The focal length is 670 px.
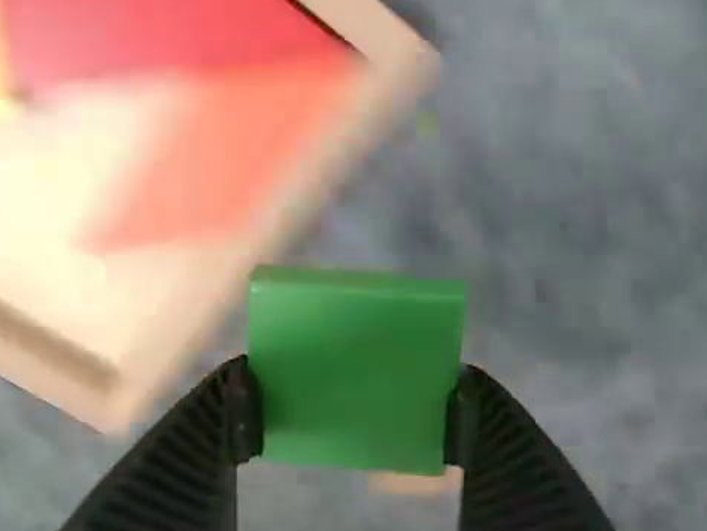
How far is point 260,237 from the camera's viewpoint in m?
0.154

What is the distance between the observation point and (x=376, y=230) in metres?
0.163

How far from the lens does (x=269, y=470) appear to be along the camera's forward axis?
0.610 ft

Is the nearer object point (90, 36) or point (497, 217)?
point (90, 36)

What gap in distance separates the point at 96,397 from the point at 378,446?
3.14 inches

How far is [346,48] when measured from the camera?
0.140 m

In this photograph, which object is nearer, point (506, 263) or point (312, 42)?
point (312, 42)

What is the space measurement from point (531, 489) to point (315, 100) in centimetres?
9.0

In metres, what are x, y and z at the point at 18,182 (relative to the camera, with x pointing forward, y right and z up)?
(0.159, -0.077, 0.019)

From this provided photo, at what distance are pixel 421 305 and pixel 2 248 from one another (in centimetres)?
10.5

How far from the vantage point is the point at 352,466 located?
0.421 ft

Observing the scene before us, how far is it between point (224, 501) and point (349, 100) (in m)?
0.086

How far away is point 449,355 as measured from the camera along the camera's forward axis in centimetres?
12.2

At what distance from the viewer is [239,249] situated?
15.6 centimetres

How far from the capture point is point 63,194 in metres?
0.159

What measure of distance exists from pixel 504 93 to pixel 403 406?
7.5 centimetres

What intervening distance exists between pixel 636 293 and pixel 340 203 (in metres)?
0.078

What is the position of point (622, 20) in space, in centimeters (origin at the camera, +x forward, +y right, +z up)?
(14.7, 5.9, 5.4)

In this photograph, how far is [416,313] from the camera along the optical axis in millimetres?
121

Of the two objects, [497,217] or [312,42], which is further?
[497,217]

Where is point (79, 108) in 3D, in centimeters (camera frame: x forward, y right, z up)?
(15.3, -6.0, 3.5)
